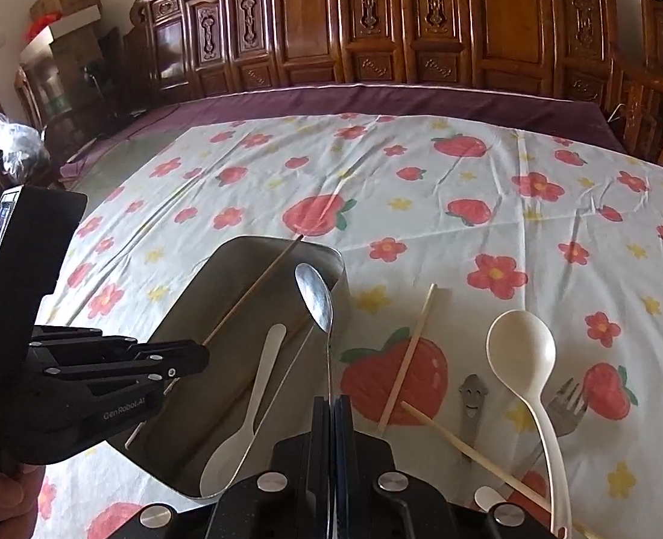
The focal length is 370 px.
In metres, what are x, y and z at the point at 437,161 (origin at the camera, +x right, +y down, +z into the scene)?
(0.142, -0.148, 0.474)

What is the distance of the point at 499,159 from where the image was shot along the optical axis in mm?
464

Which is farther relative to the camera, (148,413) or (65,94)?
(65,94)

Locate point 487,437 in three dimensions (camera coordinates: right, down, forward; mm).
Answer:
(106, 109, 214)

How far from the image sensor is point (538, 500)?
6.84 inches

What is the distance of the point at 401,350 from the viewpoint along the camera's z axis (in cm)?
27.7

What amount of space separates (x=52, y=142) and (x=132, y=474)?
1729 millimetres

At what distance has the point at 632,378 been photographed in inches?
8.45

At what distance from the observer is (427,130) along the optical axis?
54.9cm

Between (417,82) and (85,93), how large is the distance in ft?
5.07

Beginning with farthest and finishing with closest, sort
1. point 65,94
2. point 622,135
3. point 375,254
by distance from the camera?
point 65,94 → point 622,135 → point 375,254

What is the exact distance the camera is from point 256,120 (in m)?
0.71

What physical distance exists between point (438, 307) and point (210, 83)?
1.54 m

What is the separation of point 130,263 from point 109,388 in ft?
1.13

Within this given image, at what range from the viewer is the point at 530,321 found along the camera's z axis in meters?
0.25

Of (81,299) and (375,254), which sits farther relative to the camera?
(81,299)

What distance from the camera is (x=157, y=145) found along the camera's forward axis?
0.76 m

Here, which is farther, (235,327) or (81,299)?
(81,299)

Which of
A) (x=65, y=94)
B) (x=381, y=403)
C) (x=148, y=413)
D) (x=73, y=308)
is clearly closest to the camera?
(x=148, y=413)

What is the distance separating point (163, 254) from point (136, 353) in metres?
0.26

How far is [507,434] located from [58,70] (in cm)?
211.3

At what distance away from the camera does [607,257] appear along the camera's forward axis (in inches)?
12.18

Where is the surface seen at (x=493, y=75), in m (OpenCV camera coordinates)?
(0.506, -0.635, 0.988)
